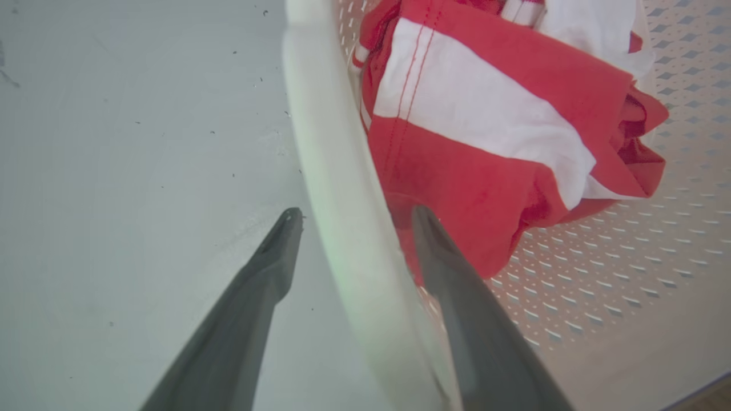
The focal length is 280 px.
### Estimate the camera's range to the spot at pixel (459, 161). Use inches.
I'd estimate 6.4 in.

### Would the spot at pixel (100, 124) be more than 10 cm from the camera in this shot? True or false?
true

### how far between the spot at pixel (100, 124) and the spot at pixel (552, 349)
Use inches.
Close to 13.1 in.

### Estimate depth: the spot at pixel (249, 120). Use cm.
20.8 cm or so.

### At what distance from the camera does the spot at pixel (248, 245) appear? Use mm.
The depth is 229 mm.

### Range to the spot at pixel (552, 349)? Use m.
0.152 m or so.

